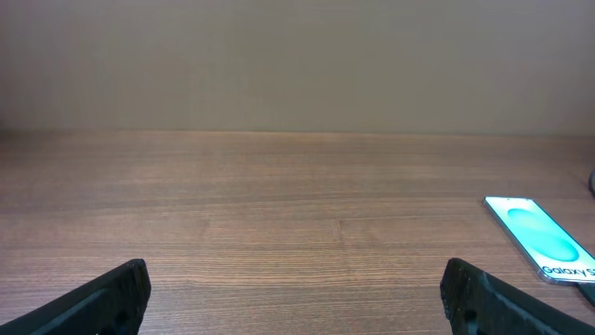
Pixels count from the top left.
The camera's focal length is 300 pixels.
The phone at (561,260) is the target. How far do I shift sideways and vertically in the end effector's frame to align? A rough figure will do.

29cm to the right, then 16cm down

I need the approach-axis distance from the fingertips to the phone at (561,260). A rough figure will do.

approximately 18cm

